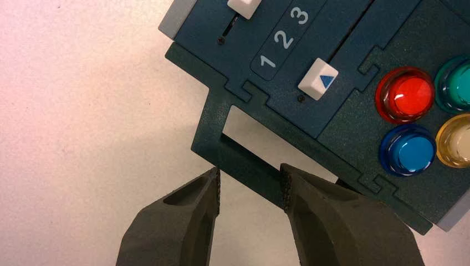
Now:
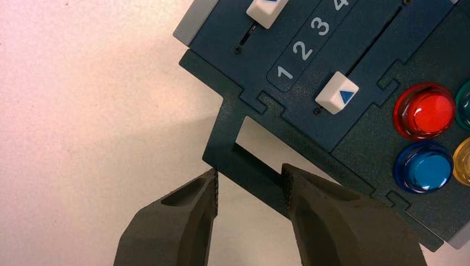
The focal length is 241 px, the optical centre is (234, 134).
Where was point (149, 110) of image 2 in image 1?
[141, 107]
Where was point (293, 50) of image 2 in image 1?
[274, 39]
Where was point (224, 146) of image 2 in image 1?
[211, 136]
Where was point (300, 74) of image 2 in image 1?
[283, 62]
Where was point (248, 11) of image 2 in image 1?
[229, 3]
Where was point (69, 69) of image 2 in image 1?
[62, 70]
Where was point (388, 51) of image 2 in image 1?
[367, 38]
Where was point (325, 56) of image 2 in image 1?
[305, 45]
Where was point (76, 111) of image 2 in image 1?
[70, 111]
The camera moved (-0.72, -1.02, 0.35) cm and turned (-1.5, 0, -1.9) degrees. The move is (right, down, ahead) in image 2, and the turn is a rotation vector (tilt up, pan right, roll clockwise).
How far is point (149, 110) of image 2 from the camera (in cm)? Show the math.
In image 1: (141, 107)
Lens distortion: small
Without the rotation = (141, 107) rotated by (1.5, 0, 1.9) degrees = (142, 98)
Disparity in y = 98 − 110 = -12 px
Pixels from centre = 98 − 134 = -36 px
Depth = (focal length × move down − pixels from centre × move ahead) ÷ disparity = (241 × (-1.02) − (-36) × 0.35) ÷ (-12) = (-245.82 − (-12.6)) ÷ (-12) = -233.22 ÷ (-12) = 19.4 cm
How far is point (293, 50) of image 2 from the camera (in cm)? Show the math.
In image 1: (274, 39)
Lens distortion: small
Without the rotation = (274, 39) rotated by (1.5, 0, 1.9) degrees = (278, 33)
Disparity in y = 33 − 50 = -17 px
Pixels from centre = 33 − 134 = -101 px
Depth = (focal length × move down − pixels from centre × move ahead) ÷ disparity = (241 × (-1.02) − (-101) × 0.35) ÷ (-17) = (-245.82 − (-35.35)) ÷ (-17) = -210.47 ÷ (-17) = 12.4 cm
